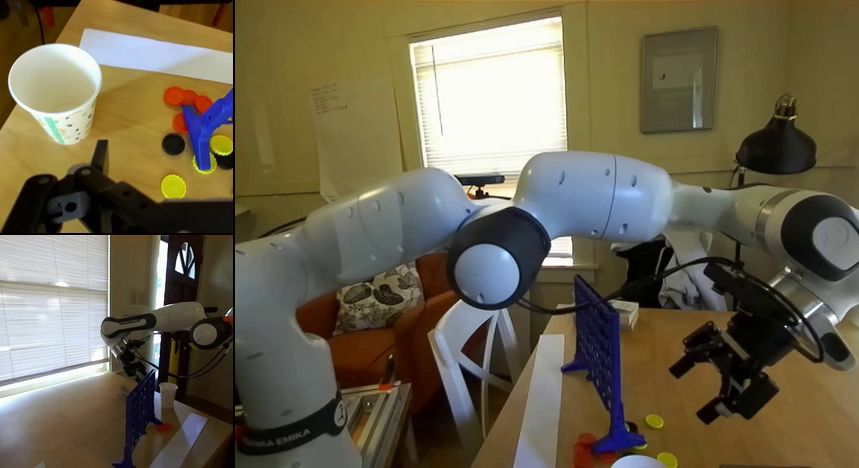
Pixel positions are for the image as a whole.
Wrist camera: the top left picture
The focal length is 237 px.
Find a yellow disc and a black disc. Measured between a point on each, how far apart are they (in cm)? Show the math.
Yellow disc: at (173, 186), depth ≈ 29.7 cm
Black disc: at (173, 144), depth ≈ 32.1 cm
Offset in the image plane ≈ 5.0 cm
Depth offset = 32.1 − 29.7 = 2.4 cm
Straight-line distance = √(offset in the image plane² + depth offset²) = √(5.0² + 2.4²) = 5.5 cm
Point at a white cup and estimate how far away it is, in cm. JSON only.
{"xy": [54, 93], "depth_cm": 29.5}
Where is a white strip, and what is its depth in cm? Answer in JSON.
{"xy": [166, 56], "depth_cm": 40.3}
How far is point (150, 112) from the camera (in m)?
0.347
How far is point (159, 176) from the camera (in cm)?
30.4
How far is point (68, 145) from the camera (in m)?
0.312
